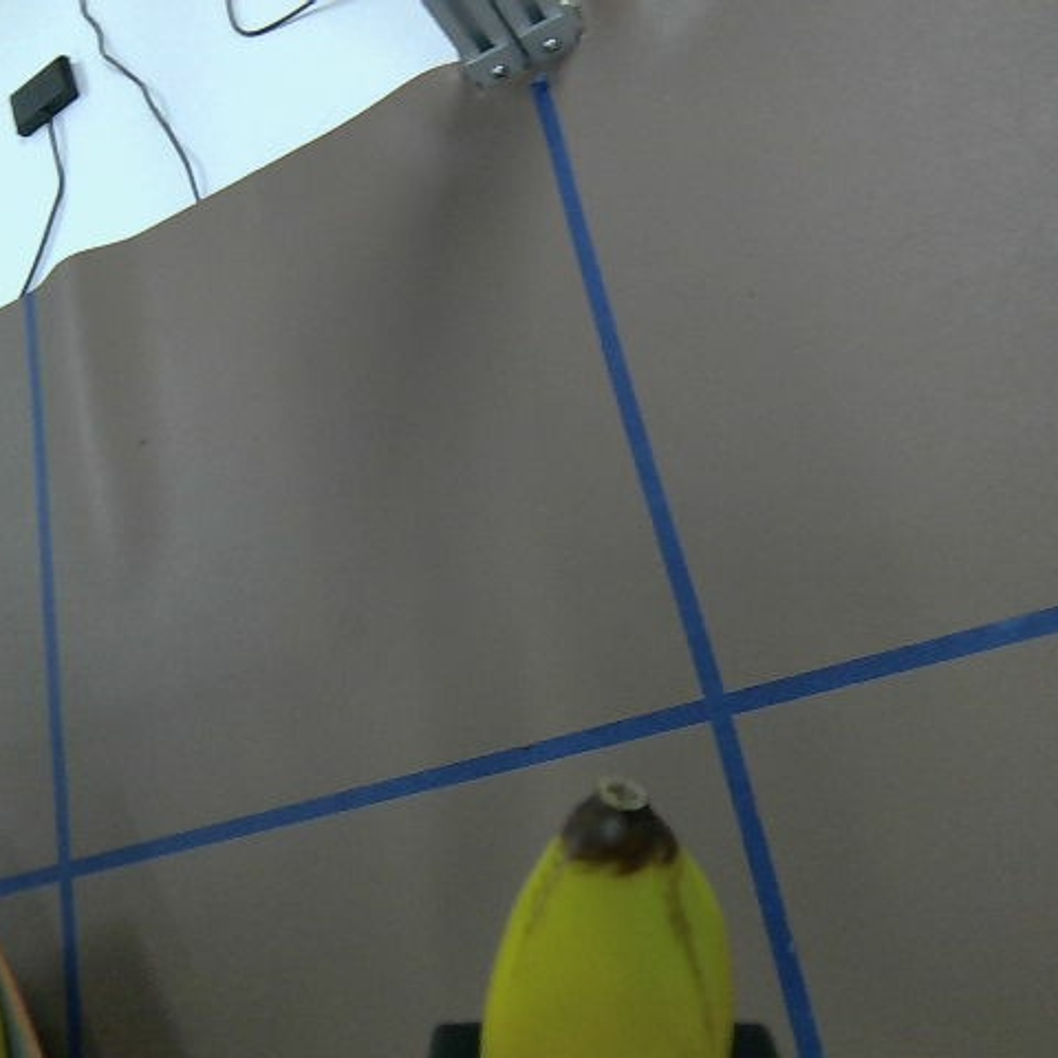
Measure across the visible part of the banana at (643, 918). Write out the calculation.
Real span ≈ 2.8 cm
Edge pixels: (510, 918), (721, 918)
Span in the image = 721 - 510 = 211 px
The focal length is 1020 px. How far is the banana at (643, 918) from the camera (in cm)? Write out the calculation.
Depth = focal length × real span / span in the image = 1020 × 2.8 / 211 = 13.5 cm
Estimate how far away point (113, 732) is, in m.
0.603
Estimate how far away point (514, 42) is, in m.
0.556
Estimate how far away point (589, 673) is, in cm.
48.7
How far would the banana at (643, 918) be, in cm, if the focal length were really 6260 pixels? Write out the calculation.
Depth = focal length × real span / span in the image = 6260 × 2.8 / 211 = 83.1 cm
